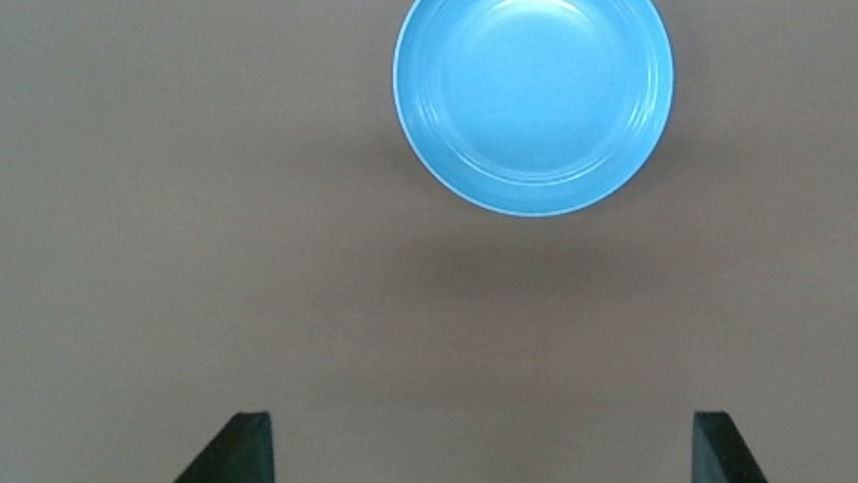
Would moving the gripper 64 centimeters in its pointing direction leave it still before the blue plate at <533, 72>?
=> Nope.
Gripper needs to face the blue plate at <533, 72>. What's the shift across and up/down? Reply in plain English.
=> Go 1.3 centimeters to the right and 9.3 centimeters up.
